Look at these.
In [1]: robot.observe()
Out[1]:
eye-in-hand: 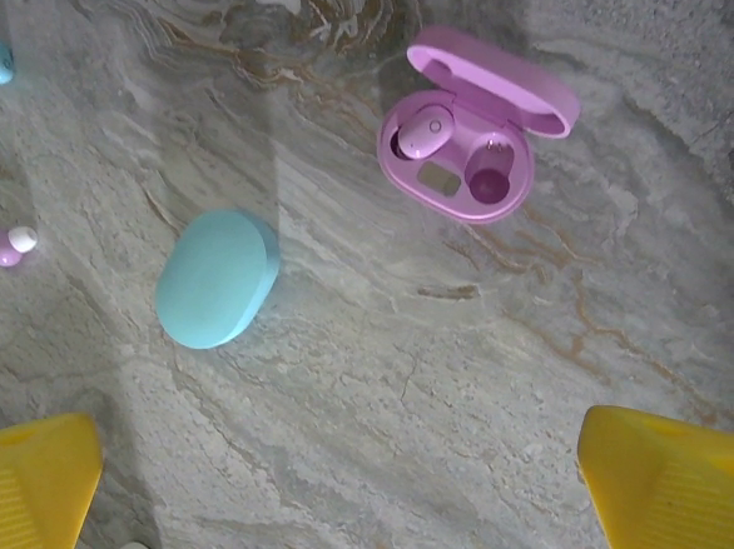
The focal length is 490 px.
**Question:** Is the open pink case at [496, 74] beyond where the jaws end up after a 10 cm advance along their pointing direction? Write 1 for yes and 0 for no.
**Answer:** 0

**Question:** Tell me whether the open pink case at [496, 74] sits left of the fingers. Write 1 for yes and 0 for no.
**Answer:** 0

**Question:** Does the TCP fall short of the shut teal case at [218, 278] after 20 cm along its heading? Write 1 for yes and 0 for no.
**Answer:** 0

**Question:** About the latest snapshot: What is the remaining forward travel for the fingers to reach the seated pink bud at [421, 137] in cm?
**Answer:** 10.6 cm

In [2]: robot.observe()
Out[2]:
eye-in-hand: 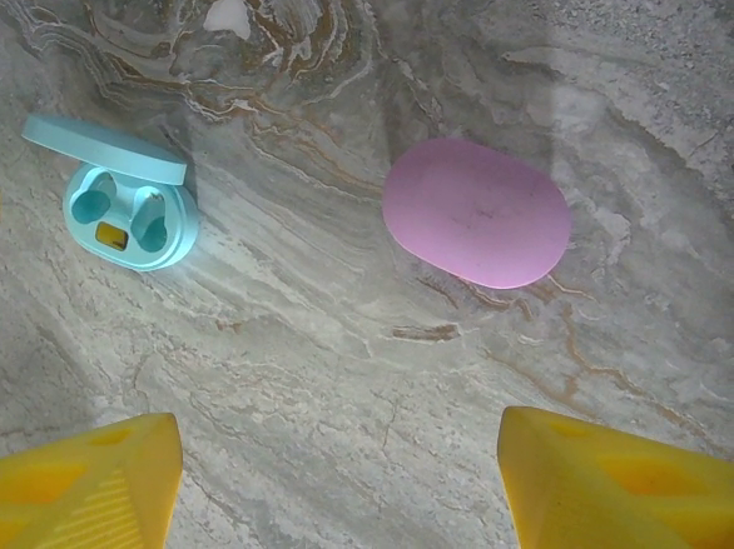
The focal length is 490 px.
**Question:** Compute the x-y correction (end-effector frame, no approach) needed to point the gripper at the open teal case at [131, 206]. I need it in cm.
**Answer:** left: 8.2 cm, then up: 0.5 cm

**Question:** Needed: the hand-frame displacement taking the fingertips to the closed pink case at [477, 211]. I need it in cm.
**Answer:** right: 4.3 cm, then up: 1.9 cm, then forward: 7.0 cm

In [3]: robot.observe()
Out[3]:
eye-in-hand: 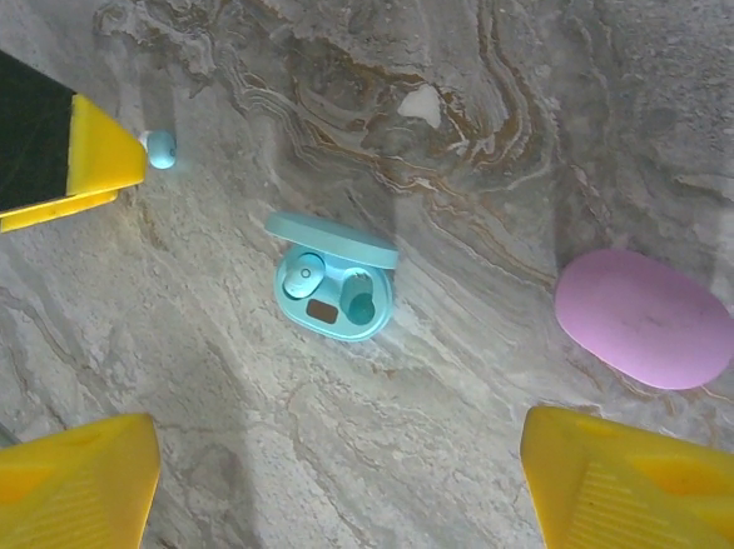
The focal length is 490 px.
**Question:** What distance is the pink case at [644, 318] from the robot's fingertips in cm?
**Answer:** 13.3 cm

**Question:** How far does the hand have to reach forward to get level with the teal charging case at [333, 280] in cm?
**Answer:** 12.9 cm

